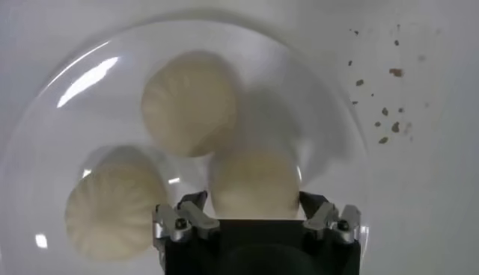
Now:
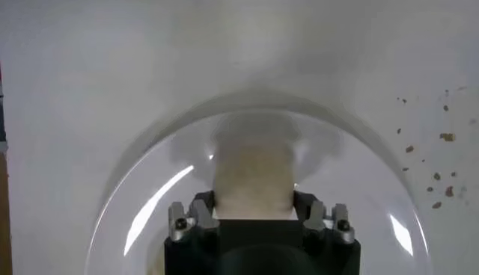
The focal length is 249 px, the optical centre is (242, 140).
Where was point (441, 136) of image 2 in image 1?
[390, 71]
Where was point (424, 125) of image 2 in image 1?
[375, 59]
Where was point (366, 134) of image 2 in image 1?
[316, 64]
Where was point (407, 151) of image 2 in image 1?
[357, 84]
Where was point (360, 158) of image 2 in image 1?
[307, 84]
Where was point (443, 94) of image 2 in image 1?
[394, 28]
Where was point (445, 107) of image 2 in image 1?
[396, 42]
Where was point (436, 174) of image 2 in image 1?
[384, 109]
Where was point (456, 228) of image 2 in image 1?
[401, 163]
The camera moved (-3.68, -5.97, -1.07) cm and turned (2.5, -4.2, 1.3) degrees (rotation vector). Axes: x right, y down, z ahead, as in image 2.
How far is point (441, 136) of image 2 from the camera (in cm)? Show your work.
Same point in image 1: (390, 71)
Lens distortion: small
Without the rotation = (390, 71) rotated by (-2.5, 4.2, -1.3) degrees = (412, 76)
Shift in y = 76 - 136 = -60 px
Pixels from centre = 76 - 140 = -64 px
Depth = (focal length × move down - pixels from centre × move ahead) / shift = (249 × (-5.97) - (-64) × (-1.07)) / (-60) = (-1486.53 - 68.48) / (-60) = -1555.01 / (-60) = 25.9 cm
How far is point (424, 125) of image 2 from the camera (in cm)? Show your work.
Same point in image 1: (375, 59)
Lens distortion: small
Without the rotation = (375, 59) rotated by (-2.5, 4.2, -1.3) degrees = (396, 64)
Shift in y = 64 - 125 = -61 px
Pixels from centre = 64 - 140 = -76 px
Depth = (focal length × move down - pixels from centre × move ahead) / shift = (249 × (-5.97) - (-76) × (-1.07)) / (-61) = (-1486.53 - 81.32) / (-61) = -1567.85 / (-61) = 25.7 cm
